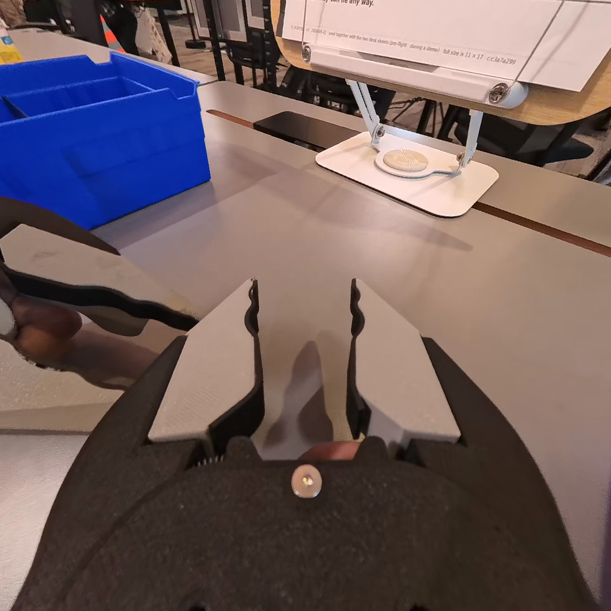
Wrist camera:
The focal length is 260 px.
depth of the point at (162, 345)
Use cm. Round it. 19cm.
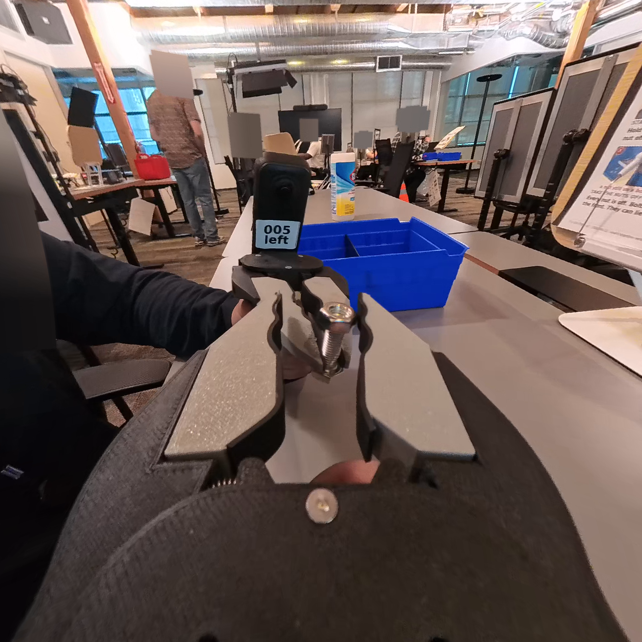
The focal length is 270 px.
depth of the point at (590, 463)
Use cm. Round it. 22cm.
